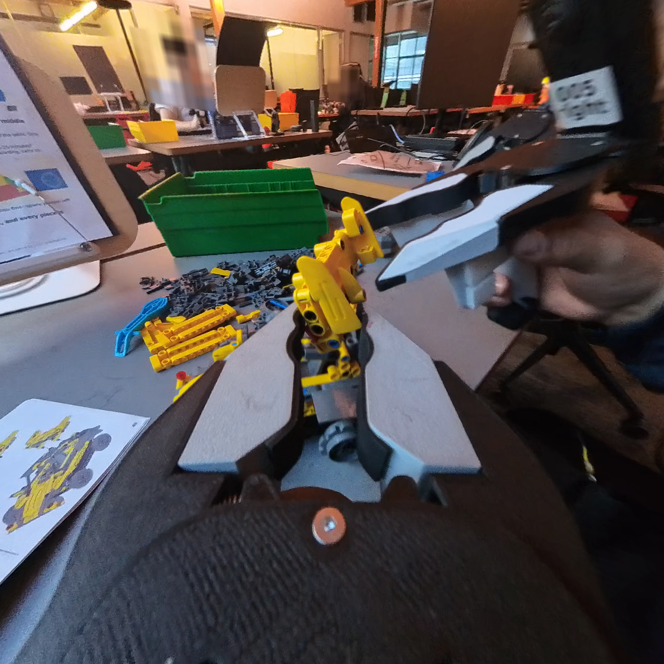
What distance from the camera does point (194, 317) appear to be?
1.099 feet

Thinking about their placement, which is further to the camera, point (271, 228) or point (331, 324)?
point (271, 228)

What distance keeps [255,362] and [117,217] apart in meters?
0.441

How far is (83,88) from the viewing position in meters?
3.409

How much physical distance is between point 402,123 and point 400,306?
11.177 feet

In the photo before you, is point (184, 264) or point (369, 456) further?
point (184, 264)

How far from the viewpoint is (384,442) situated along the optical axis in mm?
68

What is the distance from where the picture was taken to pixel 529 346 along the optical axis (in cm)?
127.5

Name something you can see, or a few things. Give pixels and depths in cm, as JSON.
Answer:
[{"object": "yellow brick assembly", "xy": [334, 284], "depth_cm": 10.7}, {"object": "green bin", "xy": [233, 212], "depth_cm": 45.9}]

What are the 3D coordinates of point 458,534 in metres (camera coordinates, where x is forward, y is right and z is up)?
(0.049, 0.022, -0.035)

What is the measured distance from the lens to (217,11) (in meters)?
4.323

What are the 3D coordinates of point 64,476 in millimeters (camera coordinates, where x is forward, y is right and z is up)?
(204, -195, -105)

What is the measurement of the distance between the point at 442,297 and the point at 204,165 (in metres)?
1.825

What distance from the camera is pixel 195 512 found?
0.055 metres

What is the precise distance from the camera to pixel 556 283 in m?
0.209

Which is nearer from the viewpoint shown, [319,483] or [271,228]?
[319,483]

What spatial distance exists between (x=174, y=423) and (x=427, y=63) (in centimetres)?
125.9

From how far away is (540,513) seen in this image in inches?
2.18
